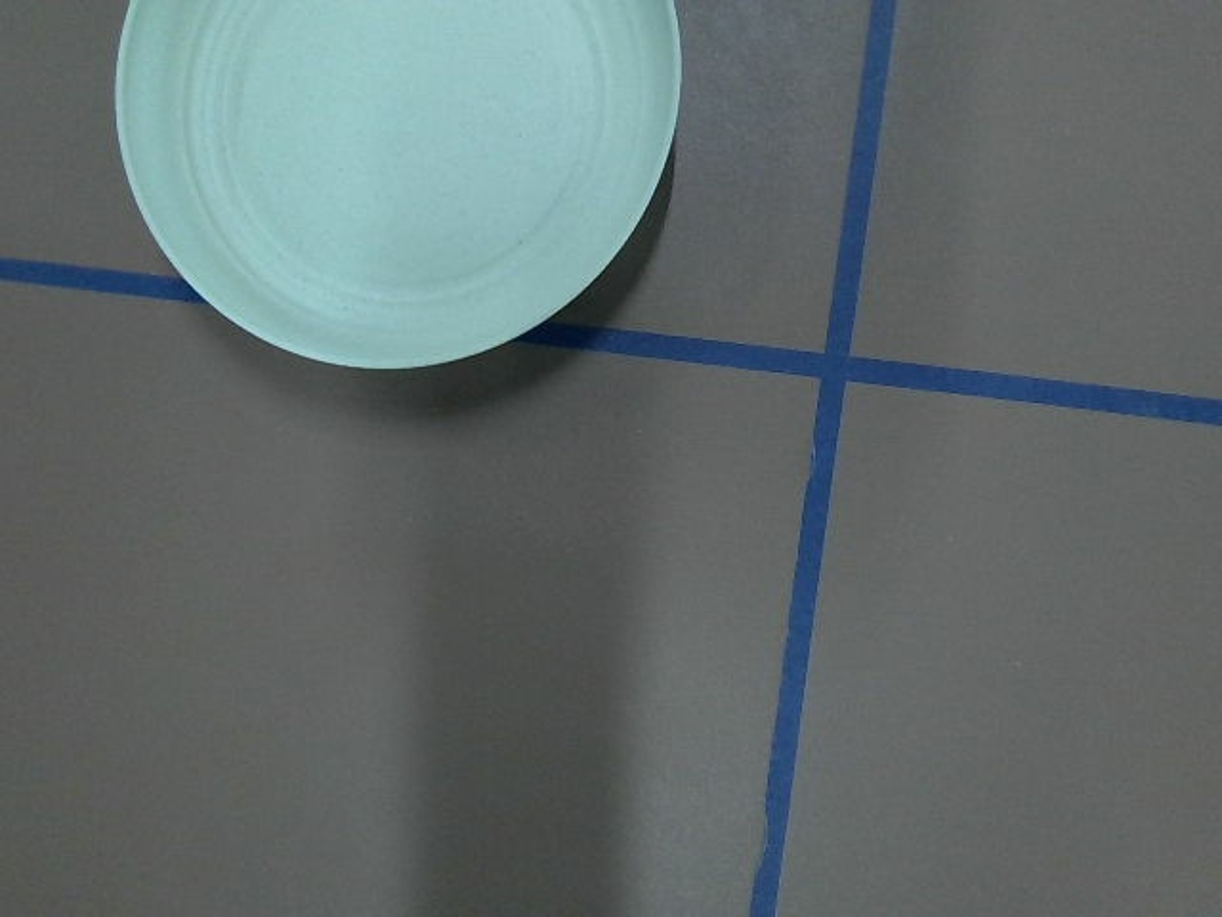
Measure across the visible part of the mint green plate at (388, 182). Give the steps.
Real size ≈ 21.2 cm
Edges: (132, 183), (655, 183)
Size in pixels = 655 − 132 = 523 px
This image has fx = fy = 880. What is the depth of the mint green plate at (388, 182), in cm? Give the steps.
Distance = focal length × real size / size in pixels = 880 × 21.2 / 523 = 35.7 cm
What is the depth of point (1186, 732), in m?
0.346
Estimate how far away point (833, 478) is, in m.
0.358
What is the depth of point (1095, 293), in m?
0.349
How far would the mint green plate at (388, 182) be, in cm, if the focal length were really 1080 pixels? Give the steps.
Distance = focal length × real size / size in pixels = 1080 × 21.2 / 523 = 43.8 cm
